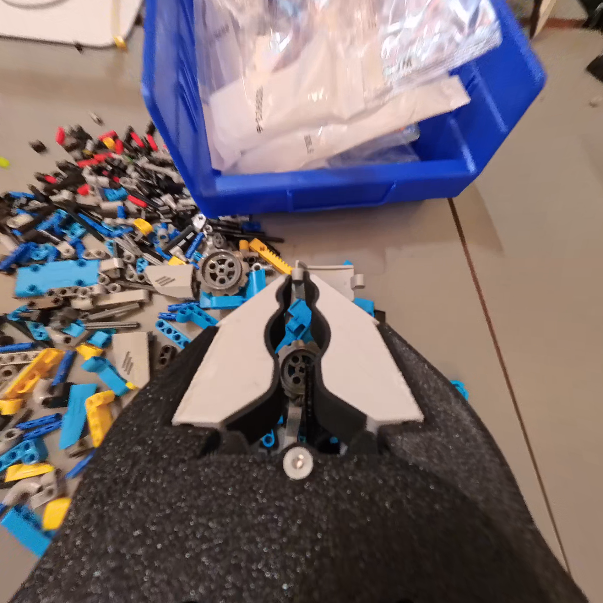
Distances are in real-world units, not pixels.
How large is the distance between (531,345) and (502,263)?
0.072m

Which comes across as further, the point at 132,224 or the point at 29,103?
the point at 29,103

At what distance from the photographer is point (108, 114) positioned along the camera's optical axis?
24.4 cm

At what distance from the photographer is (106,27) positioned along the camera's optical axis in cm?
27.1

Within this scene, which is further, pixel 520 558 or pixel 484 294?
pixel 484 294

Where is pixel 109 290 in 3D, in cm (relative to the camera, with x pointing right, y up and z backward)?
(-14.3, 0.8, -18.9)

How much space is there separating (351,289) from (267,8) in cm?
19.9

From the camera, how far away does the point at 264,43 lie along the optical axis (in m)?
0.167

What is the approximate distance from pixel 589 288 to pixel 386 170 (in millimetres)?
213

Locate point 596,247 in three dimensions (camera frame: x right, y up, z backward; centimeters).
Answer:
(27.3, 5.0, -23.4)

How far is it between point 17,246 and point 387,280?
0.964ft

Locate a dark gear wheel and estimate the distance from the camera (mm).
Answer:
(296, 365), 171 mm

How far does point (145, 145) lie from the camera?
23.1 cm

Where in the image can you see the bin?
[326, 192]

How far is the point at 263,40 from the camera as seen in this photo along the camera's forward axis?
16.8 centimetres

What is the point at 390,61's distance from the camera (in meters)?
0.159

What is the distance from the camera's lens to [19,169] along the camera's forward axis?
0.221m

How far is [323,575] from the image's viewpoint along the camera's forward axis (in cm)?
3.8

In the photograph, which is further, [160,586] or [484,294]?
[484,294]
